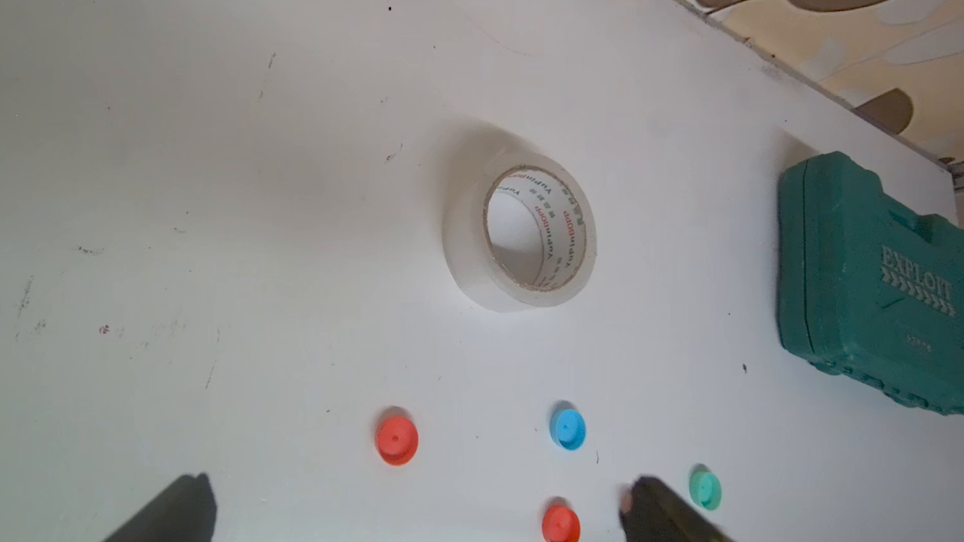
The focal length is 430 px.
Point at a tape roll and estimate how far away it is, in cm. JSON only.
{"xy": [521, 175], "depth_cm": 30.0}
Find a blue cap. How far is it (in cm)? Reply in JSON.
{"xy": [569, 431], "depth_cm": 31.2}
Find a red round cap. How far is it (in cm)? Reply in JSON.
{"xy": [398, 431], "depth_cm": 26.9}
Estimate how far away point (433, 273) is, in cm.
29.9
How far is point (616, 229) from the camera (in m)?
0.366
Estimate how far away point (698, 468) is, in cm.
34.8
